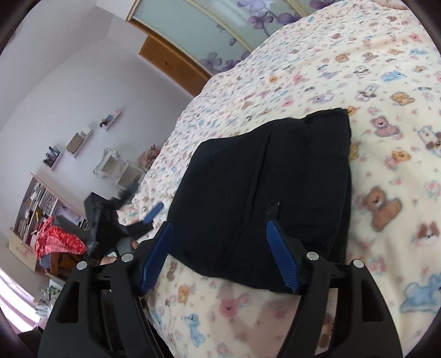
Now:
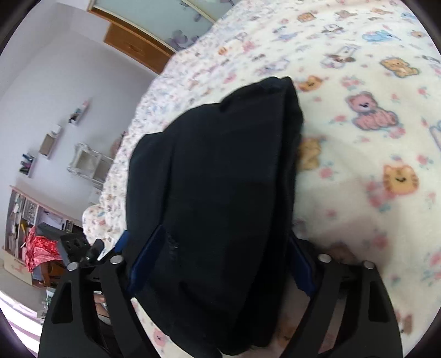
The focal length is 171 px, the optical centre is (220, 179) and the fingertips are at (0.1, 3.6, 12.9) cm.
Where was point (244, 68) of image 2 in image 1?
[300, 97]
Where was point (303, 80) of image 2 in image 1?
[345, 108]
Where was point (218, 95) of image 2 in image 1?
[280, 115]
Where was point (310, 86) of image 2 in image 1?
[349, 112]
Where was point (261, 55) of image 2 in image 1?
[311, 87]
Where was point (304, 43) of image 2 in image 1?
[342, 81]
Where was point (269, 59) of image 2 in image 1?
[318, 91]
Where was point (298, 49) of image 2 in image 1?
[339, 86]
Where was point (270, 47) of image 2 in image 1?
[317, 82]
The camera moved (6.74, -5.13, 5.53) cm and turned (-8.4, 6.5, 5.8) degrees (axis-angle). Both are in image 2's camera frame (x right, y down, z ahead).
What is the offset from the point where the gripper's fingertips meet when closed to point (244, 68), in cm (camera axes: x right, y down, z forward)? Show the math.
Match in image 1: (300, 97)
Lens distortion: too large to triangulate
Depth by eye ~ 21.1 cm
Right of the camera ~ 3.6 cm
Down from the camera ~ -16.2 cm
From the fingertips = (right, down, depth) - fingertips = (3.6, -16.2, 21.1) - (0.1, 3.6, 12.9) = (3.5, -19.8, 8.2) cm
Would closing now pinch that exact spot? no
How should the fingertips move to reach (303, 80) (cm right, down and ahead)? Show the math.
Match in image 1: (345, 108)
Lens distortion: too large to triangulate
Depth by eye ~ 12.5 cm
Right of the camera ~ 7.7 cm
Down from the camera ~ -9.2 cm
From the fingertips = (right, down, depth) - fingertips = (7.7, -9.2, 12.5) - (0.1, 3.6, 12.9) = (7.6, -12.8, -0.4) cm
Would closing now pinch that exact spot? no
